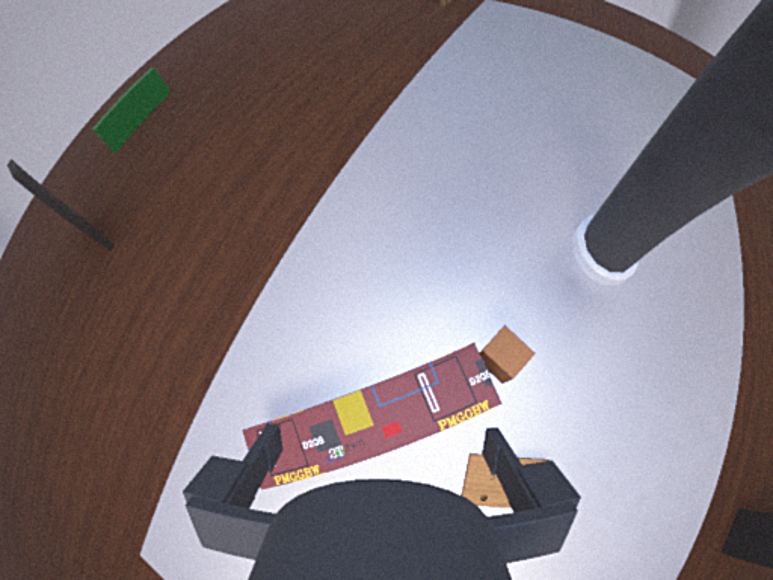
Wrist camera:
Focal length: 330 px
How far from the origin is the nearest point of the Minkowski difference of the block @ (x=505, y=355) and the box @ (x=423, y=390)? 0.5 centimeters
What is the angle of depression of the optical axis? 68 degrees
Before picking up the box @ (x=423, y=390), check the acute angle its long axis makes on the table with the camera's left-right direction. 21 degrees
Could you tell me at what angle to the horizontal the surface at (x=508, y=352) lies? 0 degrees
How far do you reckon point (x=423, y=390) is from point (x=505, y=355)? 7.8 centimeters
